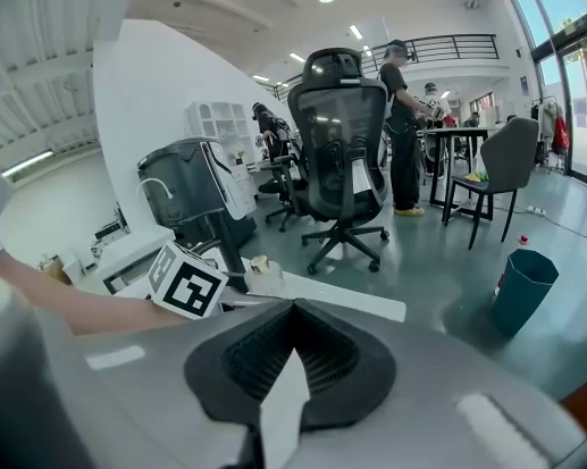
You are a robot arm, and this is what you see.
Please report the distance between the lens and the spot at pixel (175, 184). About 1.07 m.
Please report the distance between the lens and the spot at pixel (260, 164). About 2.35 m.
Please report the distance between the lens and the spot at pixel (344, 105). About 0.61 m.
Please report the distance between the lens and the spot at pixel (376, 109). About 0.64 m.
